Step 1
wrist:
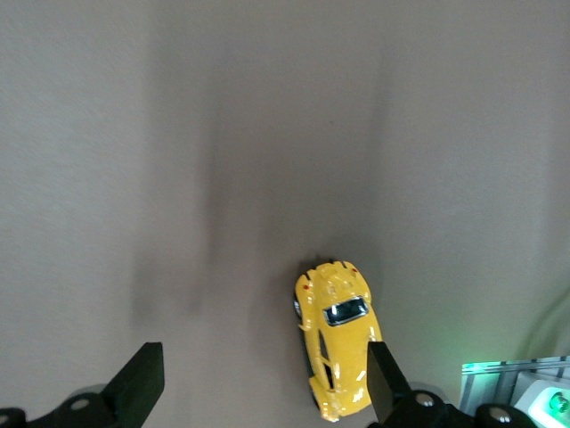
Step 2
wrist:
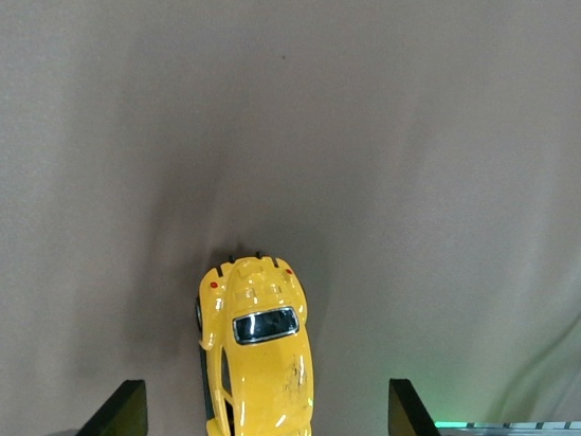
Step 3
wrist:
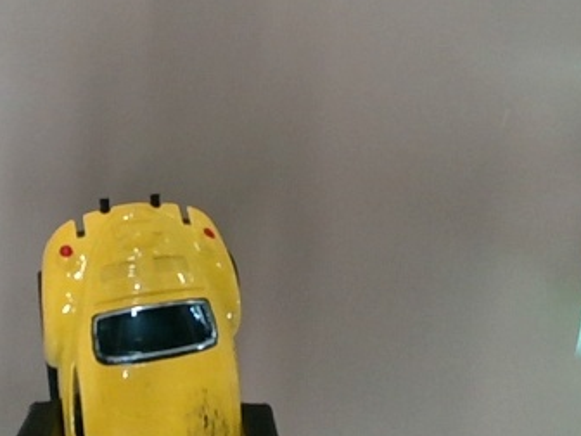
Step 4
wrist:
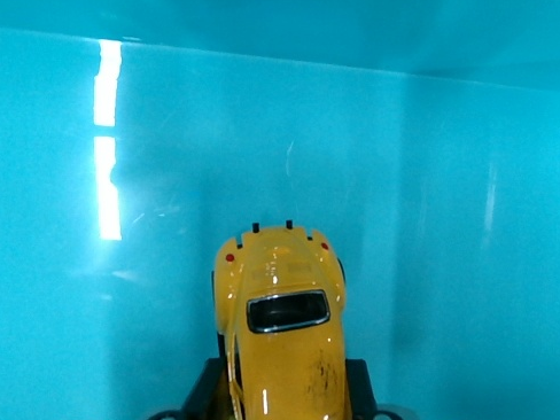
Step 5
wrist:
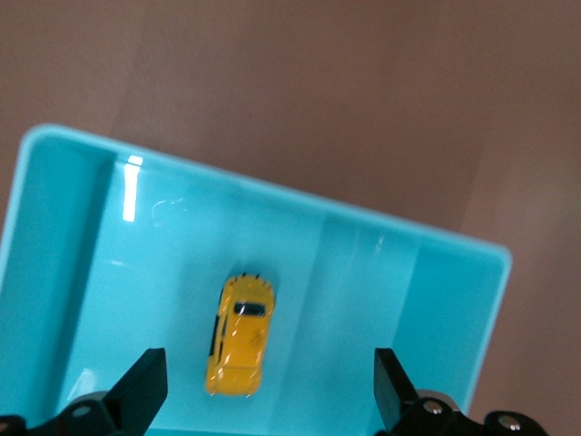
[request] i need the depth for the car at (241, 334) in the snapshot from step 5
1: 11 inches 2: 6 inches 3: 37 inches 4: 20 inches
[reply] 1
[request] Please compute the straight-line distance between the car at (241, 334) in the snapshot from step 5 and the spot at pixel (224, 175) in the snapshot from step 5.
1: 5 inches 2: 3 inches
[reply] 1
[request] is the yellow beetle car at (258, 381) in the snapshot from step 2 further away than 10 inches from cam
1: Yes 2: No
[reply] 2
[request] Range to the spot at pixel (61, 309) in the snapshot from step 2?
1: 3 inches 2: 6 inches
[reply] 2
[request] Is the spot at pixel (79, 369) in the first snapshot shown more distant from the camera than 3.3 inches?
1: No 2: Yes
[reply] 2
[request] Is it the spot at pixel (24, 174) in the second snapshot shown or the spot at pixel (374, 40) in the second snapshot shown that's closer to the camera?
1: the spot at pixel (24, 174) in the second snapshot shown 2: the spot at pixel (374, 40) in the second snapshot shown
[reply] 1
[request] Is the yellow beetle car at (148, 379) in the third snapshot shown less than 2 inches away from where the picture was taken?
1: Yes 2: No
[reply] 2
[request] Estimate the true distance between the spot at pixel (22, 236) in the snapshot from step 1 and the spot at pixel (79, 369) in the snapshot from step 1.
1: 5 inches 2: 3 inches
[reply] 2
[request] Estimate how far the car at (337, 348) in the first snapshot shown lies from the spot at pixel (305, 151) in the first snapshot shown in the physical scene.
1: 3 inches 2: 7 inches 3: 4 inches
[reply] 3
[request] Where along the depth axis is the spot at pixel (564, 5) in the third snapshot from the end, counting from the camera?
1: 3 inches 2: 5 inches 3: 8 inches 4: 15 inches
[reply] 4
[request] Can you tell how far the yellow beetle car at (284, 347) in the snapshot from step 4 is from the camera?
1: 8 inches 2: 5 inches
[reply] 2
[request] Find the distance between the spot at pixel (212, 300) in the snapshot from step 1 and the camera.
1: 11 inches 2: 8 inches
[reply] 2
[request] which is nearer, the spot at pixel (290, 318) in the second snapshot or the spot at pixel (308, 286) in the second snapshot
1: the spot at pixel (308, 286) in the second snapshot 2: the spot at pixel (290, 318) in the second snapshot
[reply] 2
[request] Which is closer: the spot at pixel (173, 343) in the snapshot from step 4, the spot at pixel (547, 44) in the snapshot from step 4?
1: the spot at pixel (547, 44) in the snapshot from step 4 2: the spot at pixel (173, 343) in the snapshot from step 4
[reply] 1
